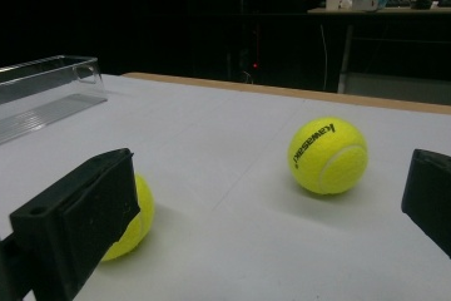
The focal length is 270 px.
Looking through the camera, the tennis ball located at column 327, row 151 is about 8.2in away.
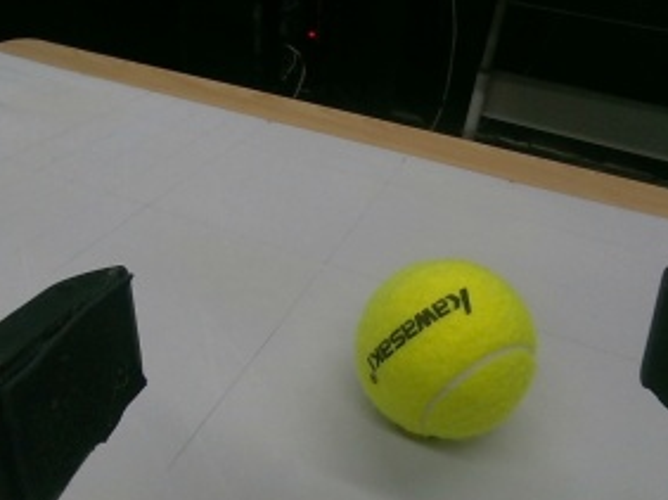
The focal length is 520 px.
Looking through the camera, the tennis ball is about 6.6in away.
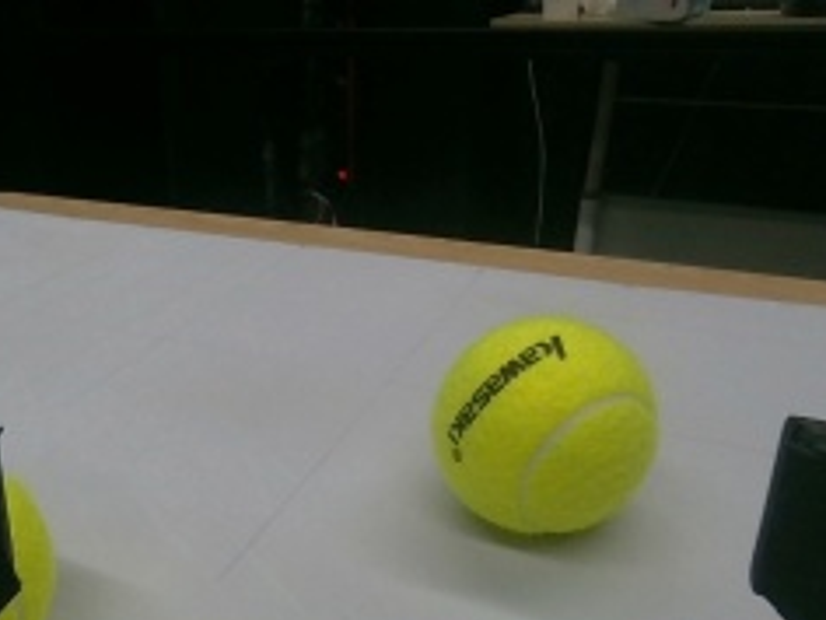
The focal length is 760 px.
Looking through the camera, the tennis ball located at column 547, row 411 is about 8.1in away.
